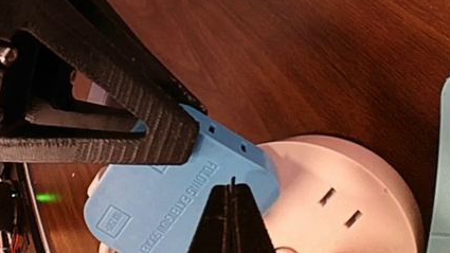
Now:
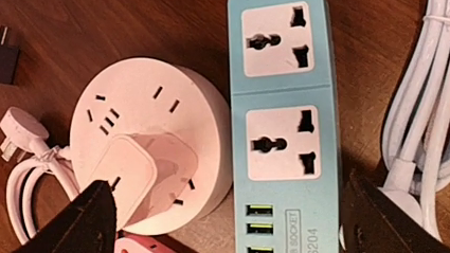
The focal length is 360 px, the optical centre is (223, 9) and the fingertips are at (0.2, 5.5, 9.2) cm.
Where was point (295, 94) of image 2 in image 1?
out of view
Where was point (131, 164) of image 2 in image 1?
out of view
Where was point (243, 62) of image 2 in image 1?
out of view
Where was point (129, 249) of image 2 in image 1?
out of view
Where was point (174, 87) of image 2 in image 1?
[354, 193]
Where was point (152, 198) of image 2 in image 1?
out of view
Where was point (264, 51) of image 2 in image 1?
out of view
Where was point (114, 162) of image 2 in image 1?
out of view
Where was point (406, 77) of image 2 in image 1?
out of view
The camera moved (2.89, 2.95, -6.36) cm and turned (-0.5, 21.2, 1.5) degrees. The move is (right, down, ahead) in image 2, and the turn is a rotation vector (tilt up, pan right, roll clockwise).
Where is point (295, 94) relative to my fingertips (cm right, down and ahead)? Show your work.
In image 1: out of view, so can't triangulate
Depth by eye ≈ 15.8 cm
Right of the camera ≈ 3.3 cm
Down from the camera ≈ 3.9 cm
Offset = (right, down, depth) - fingertips = (3.3, 3.9, 15.8) - (0.2, 5.5, 9.2) = (3.1, -1.6, 6.6) cm
If I closed now, would that point be between the fingertips? no
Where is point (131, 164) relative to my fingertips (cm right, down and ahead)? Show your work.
In image 1: out of view, so can't triangulate
Depth by eye ≈ 13.4 cm
Right of the camera ≈ -3.7 cm
Down from the camera ≈ 6.3 cm
Offset = (right, down, depth) - fingertips = (-3.7, 6.3, 13.4) - (0.2, 5.5, 9.2) = (-3.9, 0.8, 4.2) cm
If I closed now, would that point be between the fingertips? no
